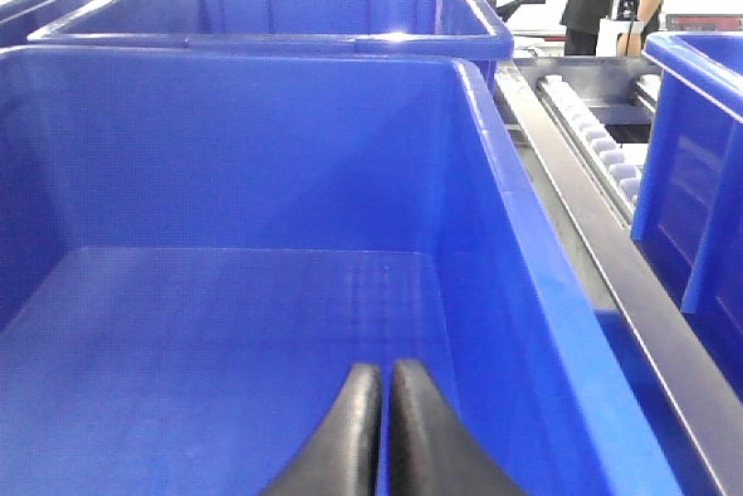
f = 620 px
how far ahead of the gripper tips is the bright-blue plastic block at [719, 219] along its axis
(in mm) Answer: 275
What's the horizontal offset of the bright-blue plastic block at [719, 219] from the tool tip in this view, in mm? Answer: 218 right
